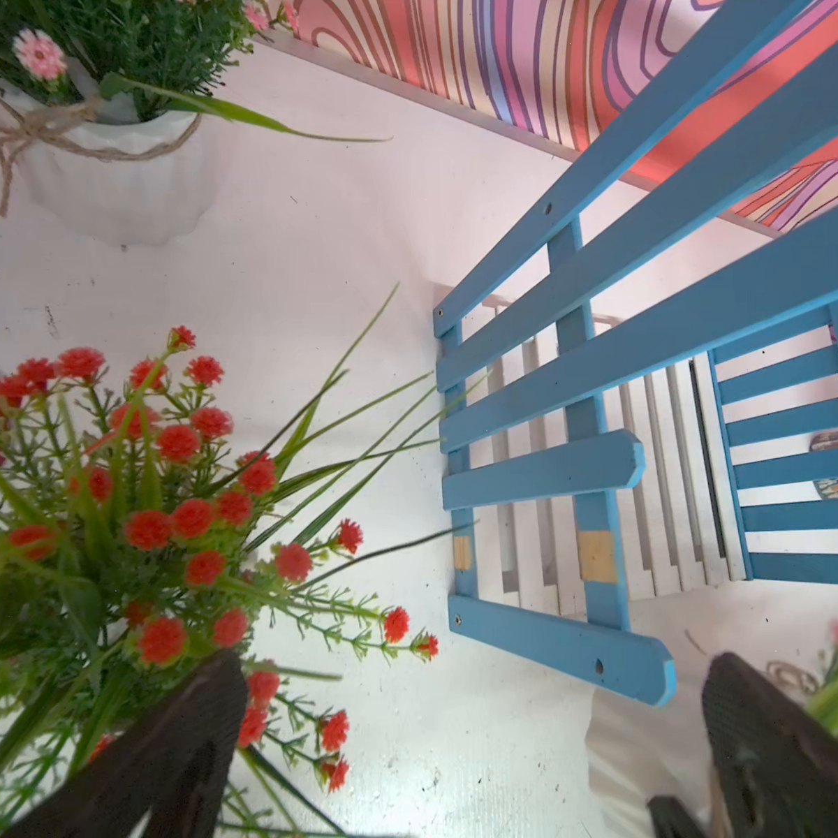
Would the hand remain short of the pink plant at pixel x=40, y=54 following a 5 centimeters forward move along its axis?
yes
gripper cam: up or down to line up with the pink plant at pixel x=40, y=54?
up
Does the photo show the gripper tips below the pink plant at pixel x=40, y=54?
yes
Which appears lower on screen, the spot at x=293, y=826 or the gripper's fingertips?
the spot at x=293, y=826
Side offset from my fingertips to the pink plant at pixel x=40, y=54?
left: 12.4 centimeters
